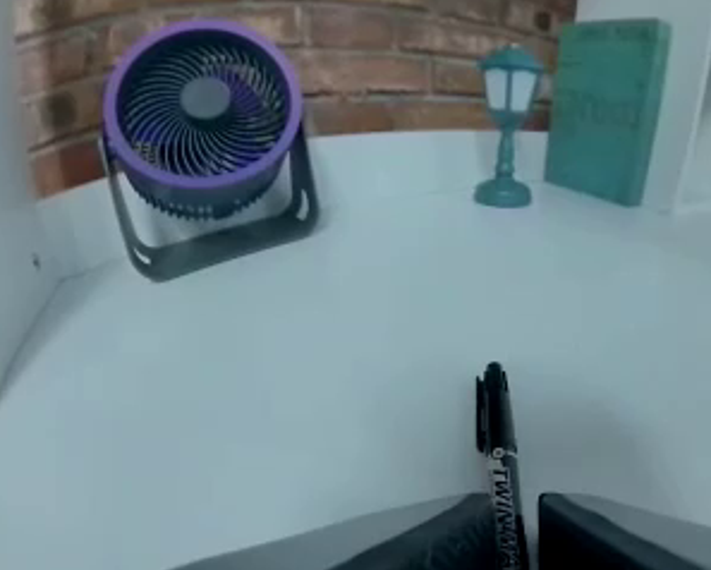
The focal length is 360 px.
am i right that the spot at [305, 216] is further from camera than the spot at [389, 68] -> no
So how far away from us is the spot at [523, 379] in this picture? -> 15.1 centimetres
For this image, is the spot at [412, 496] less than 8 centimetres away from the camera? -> no
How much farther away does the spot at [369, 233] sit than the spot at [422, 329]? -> 14.9 centimetres
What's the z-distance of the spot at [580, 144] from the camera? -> 43.8 centimetres
